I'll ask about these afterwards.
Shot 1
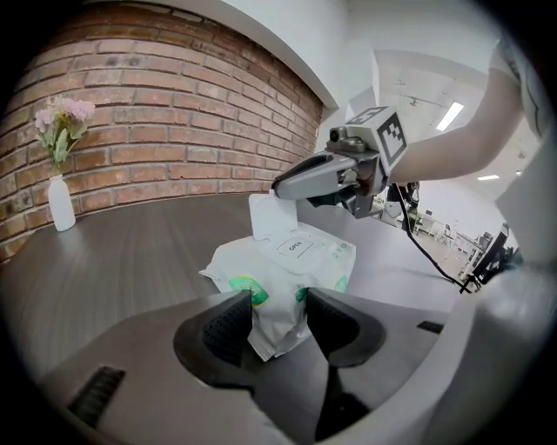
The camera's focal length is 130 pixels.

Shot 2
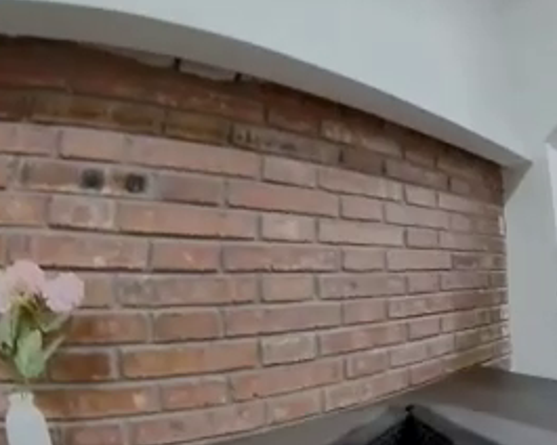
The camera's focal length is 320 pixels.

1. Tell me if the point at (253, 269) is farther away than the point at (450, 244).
nope
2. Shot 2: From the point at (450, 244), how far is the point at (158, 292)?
roughly 74.4 cm
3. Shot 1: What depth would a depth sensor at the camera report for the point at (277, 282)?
roughly 10.2 cm
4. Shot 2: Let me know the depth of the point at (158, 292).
roughly 57.3 cm
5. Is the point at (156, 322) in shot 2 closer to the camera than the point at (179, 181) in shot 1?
nope
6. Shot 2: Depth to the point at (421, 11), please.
roughly 73.1 cm
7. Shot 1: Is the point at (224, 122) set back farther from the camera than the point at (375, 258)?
yep
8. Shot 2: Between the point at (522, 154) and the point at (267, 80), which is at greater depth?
the point at (522, 154)
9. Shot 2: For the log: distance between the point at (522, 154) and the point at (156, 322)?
roughly 110.1 cm
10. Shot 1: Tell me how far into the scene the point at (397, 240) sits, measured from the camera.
roughly 37.8 cm
